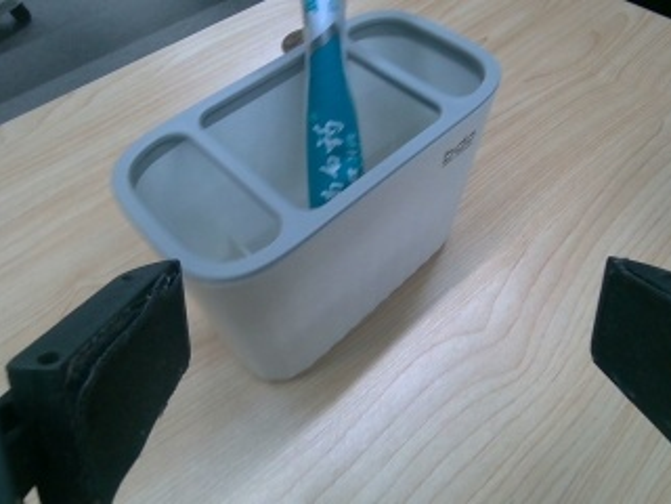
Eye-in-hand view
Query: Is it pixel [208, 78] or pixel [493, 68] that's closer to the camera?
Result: pixel [493, 68]
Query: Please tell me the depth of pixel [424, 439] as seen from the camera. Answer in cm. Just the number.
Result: 21.1
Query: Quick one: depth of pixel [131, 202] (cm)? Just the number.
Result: 15.1
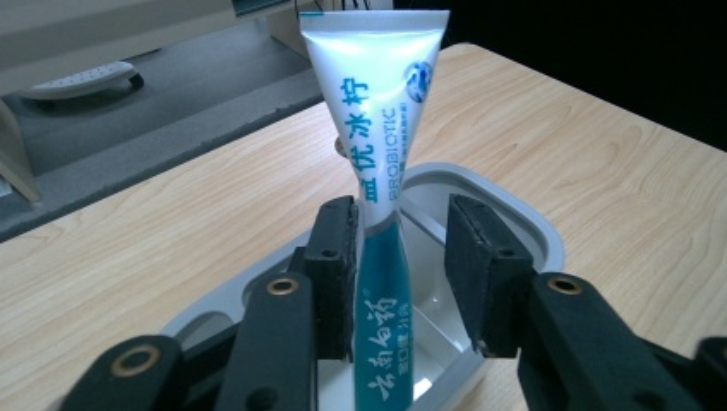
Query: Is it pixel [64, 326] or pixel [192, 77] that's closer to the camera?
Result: pixel [64, 326]
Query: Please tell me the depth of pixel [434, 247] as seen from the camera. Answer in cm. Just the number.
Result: 15.3
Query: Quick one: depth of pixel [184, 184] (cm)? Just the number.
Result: 32.9
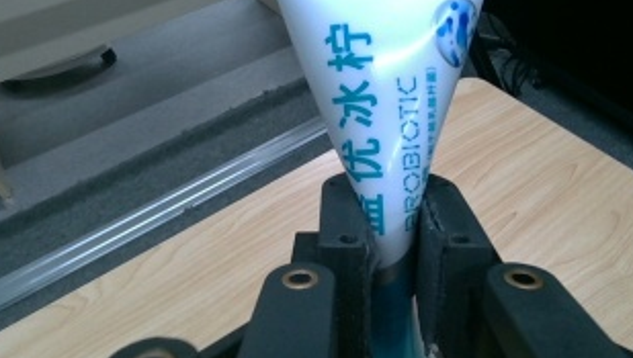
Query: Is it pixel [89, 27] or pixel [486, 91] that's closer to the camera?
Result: pixel [486, 91]
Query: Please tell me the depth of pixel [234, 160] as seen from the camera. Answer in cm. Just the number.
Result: 134.6
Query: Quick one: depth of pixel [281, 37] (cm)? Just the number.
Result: 177.6
